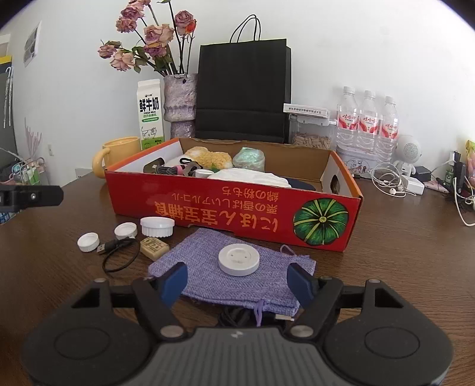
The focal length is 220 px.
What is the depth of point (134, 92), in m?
0.723
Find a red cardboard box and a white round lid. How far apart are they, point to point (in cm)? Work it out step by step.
Red cardboard box: at (319, 219), depth ≈ 22.0 cm
White round lid: at (236, 259), depth ≈ 20.9 cm
Difference in the image plane ≈ 9.4 cm
Depth difference = 22.0 - 20.9 = 1.1 cm
Distance = √(difference in the image plane² + depth difference²) = √(9.4² + 1.1²) = 9.5 cm
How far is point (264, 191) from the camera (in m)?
0.220
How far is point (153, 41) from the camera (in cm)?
41.1
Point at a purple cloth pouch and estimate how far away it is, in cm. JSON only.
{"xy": [264, 287], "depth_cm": 17.5}
